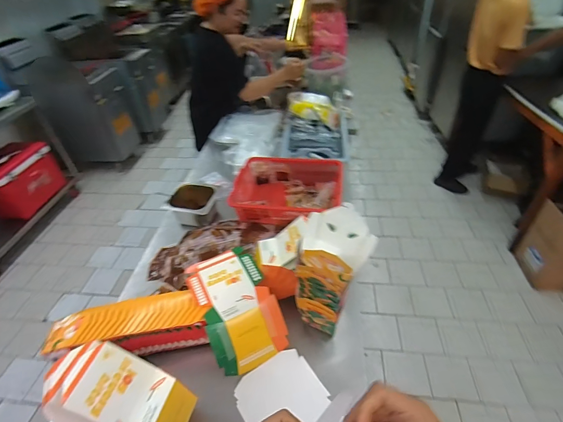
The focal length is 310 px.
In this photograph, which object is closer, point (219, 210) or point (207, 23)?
point (219, 210)

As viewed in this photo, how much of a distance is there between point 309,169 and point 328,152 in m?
0.154

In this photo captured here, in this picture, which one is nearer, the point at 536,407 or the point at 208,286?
the point at 208,286

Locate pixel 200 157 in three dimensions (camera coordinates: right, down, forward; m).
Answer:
(-0.435, -0.287, 1.692)

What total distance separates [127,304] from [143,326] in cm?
7.2

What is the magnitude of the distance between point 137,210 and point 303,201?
201.6 centimetres

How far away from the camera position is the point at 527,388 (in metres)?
1.452

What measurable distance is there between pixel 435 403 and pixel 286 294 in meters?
1.123

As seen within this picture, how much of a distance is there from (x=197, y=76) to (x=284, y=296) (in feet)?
5.095

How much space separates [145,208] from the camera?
2720mm

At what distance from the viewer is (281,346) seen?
0.782m

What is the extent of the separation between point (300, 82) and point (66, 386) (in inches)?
75.68

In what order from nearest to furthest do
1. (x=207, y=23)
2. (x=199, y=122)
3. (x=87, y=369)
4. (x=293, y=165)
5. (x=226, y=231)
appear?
1. (x=87, y=369)
2. (x=226, y=231)
3. (x=293, y=165)
4. (x=207, y=23)
5. (x=199, y=122)

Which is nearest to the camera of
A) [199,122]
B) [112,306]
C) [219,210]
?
[112,306]

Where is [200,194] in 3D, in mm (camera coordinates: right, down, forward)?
(-305, -62, 1188)

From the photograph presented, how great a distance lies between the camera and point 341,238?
669mm

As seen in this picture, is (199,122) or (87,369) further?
(199,122)

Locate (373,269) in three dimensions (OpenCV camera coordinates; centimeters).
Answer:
(59.9, 38.2, 205.3)

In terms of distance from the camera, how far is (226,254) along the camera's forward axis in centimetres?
86.7

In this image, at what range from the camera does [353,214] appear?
0.625 m

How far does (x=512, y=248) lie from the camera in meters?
2.036

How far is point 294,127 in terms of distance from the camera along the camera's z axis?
1.530m

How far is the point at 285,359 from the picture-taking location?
769 millimetres
